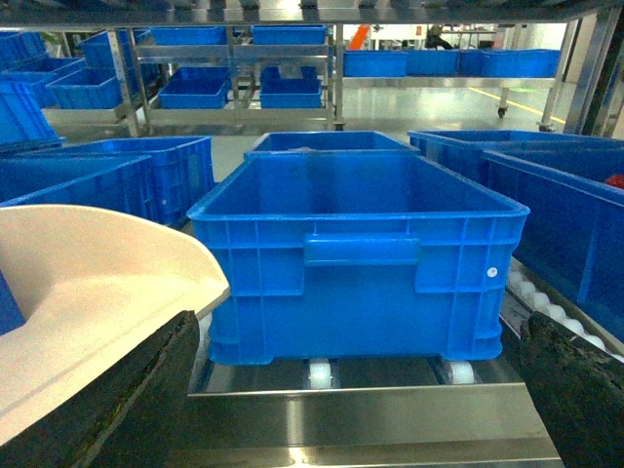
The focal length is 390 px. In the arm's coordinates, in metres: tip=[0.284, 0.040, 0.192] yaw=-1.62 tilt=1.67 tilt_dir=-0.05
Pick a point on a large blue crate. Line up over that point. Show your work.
Large blue crate: at (361, 250)
Going straight down, the gripper lands: below the image
Offset right in the image ≈ 0.021 m
Offset up in the image ≈ 0.227 m
Image right, in the arm's axes = (cos(yaw), sin(yaw)) = (cos(-1.62), sin(-1.62)) = (-0.049, -0.999)
Image up, in the arm's axes = (-sin(yaw), cos(yaw)) = (0.999, -0.049)
Move = offset right · image right + offset up · image up = 0.021 · (-0.049, -0.999) + 0.227 · (0.999, -0.049) = (0.226, -0.032) m
New position = tip + move = (0.284, 0.040) + (0.226, -0.032) = (0.510, 0.008) m
Length of the move = √(0.226² + (-0.032)²) = 0.228 m
Lined up before the move (within 0.02 m)? 0.228 ≥ 0.02, so no
